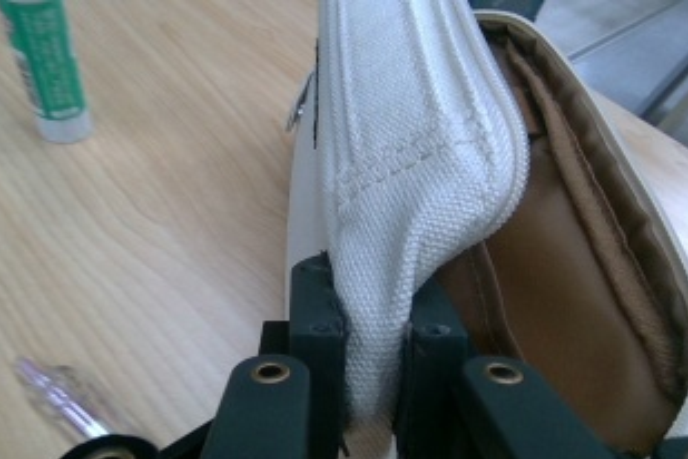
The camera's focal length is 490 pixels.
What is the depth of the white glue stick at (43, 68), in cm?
20.9
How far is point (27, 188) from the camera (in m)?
0.224
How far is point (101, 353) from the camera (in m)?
0.184
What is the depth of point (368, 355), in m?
0.085
